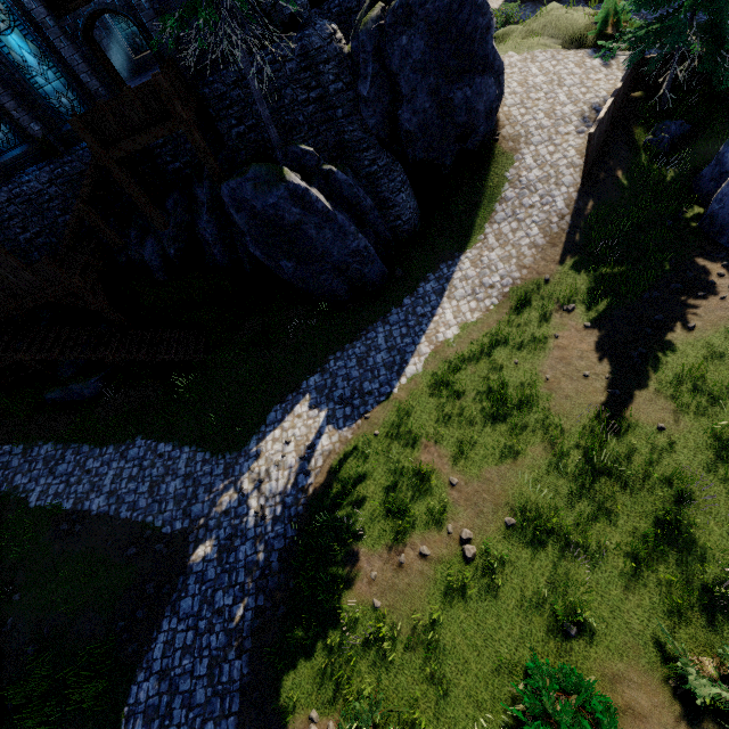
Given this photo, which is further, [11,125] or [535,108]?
[535,108]

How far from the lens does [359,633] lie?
898 centimetres

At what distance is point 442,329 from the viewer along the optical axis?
45.1 feet

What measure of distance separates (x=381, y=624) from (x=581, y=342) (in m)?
10.0

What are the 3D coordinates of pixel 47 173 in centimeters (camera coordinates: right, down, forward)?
(-1264, -760, 1452)

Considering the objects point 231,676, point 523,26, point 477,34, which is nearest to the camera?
point 231,676

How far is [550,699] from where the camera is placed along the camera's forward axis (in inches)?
268

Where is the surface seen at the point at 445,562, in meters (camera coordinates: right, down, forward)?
(2.08, 5.04, 9.30)

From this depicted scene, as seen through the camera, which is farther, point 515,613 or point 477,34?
point 477,34

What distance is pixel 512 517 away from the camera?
9438mm

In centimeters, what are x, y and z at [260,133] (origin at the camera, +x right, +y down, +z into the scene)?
(-418, -925, 1462)

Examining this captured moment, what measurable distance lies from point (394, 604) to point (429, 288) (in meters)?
11.2

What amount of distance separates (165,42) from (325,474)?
15.5m

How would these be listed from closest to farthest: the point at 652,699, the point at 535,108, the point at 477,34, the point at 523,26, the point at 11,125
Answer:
the point at 652,699, the point at 477,34, the point at 11,125, the point at 535,108, the point at 523,26

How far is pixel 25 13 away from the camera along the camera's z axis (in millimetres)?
11617

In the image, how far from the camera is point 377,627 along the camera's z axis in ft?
29.4

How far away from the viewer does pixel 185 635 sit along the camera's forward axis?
402 inches

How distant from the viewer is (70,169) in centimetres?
1448

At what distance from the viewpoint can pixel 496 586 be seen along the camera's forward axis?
8703 mm

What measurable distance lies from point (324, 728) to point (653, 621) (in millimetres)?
7466

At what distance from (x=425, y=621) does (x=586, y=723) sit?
11.0 feet

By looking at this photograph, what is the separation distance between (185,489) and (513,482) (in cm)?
1089

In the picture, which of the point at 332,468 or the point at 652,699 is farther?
the point at 332,468
